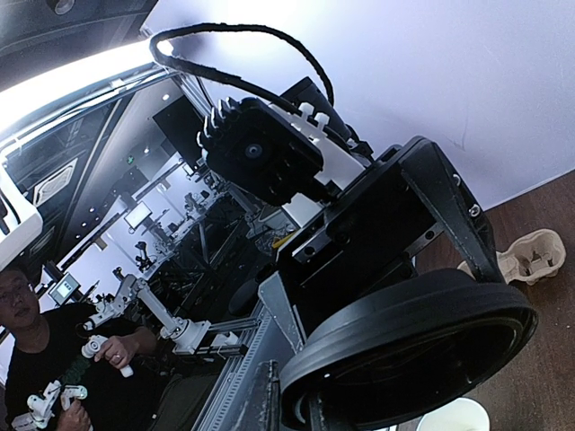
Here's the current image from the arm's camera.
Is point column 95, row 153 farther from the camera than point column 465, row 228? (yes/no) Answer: yes
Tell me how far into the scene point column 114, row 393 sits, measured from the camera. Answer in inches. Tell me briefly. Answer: Roughly 30.2 in from the viewpoint.
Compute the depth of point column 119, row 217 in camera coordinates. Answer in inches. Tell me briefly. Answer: Point column 119, row 217 sits about 144.8 in away.
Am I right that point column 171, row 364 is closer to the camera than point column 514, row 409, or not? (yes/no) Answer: no
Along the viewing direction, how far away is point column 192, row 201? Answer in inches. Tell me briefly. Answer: Depth: 156.2 in.
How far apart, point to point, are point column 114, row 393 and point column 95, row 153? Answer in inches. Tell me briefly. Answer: Straight line: 147.7 in.
